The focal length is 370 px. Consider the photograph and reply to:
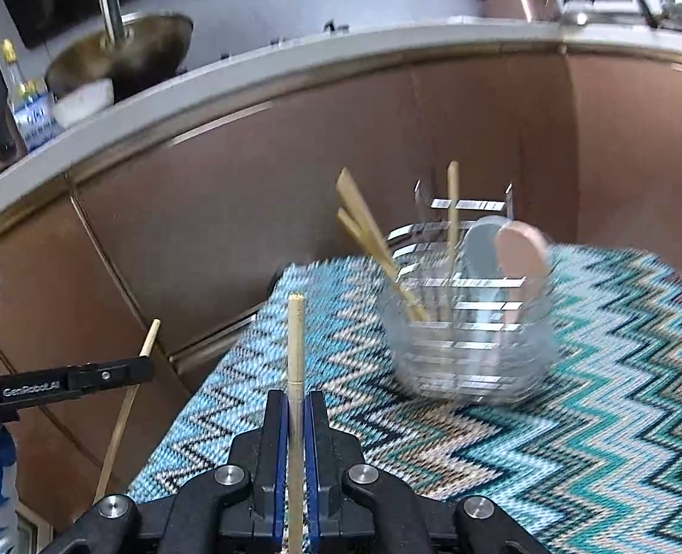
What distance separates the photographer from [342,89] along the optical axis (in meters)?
0.53

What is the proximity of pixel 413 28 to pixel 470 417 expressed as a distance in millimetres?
607

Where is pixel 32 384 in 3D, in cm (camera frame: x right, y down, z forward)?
(-14.9, 5.0, 12.9)

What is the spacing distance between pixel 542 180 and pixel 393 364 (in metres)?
0.78

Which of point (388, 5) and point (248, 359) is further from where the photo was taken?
point (388, 5)

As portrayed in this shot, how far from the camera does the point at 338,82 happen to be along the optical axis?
0.53m

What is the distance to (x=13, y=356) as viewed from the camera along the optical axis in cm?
41.0

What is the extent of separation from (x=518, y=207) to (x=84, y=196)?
2.916 feet

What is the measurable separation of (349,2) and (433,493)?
132.2cm

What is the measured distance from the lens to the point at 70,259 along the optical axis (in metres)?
0.42

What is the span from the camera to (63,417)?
1.607 feet

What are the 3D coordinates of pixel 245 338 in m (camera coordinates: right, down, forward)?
(-0.125, 0.080, 0.475)

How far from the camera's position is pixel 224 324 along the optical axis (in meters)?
0.58

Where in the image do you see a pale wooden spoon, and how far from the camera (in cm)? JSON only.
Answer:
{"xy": [518, 251], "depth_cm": 24.2}

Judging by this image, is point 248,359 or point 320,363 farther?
point 248,359

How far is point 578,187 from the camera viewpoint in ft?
3.13

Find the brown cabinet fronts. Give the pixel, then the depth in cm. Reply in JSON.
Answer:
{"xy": [286, 149], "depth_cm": 52.9}

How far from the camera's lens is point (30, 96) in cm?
53.5

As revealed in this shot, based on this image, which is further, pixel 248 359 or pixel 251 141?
pixel 251 141
